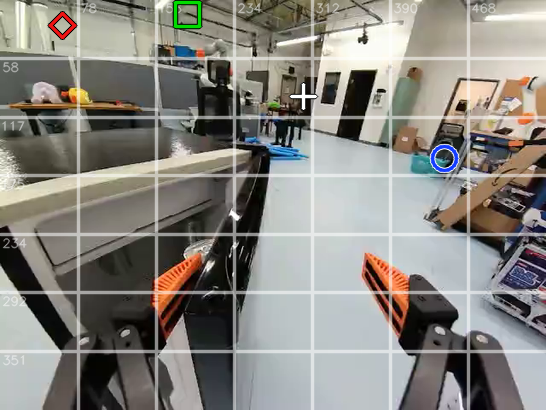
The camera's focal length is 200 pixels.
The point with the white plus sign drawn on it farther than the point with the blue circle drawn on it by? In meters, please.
4.66 m
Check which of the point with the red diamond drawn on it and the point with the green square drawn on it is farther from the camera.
the point with the green square drawn on it
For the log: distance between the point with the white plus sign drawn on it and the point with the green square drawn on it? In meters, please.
4.72 m
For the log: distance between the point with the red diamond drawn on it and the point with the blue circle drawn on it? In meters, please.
9.18 m
